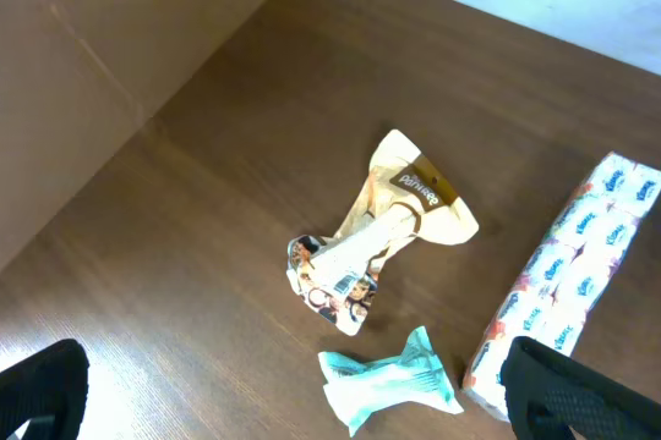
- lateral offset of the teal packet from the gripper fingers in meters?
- 0.087 m right
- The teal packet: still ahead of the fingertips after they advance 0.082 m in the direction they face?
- Yes
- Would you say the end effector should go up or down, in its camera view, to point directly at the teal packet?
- Down
